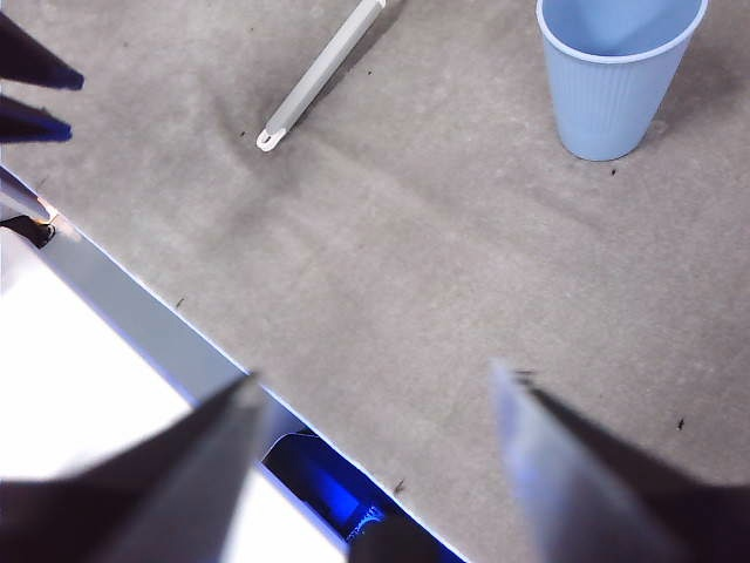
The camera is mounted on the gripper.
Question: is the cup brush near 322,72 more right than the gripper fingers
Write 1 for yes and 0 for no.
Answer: 0

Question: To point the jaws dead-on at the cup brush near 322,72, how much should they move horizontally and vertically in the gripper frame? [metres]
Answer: left 0.052 m, up 0.074 m

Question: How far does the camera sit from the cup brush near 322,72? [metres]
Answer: roughly 0.453 m

